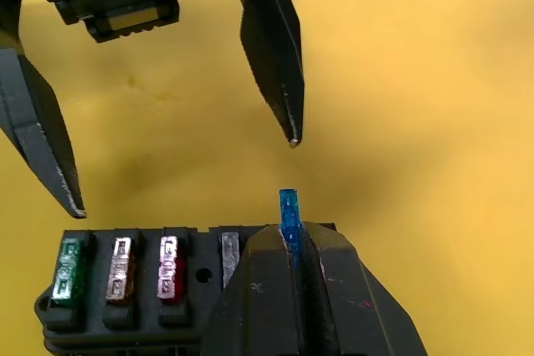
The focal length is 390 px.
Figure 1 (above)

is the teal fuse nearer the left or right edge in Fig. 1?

left

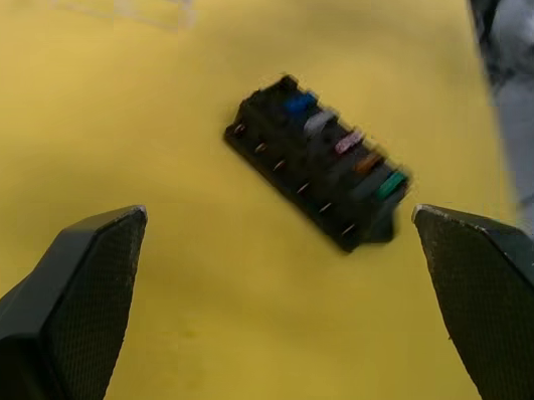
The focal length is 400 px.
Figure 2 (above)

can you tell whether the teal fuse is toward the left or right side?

right

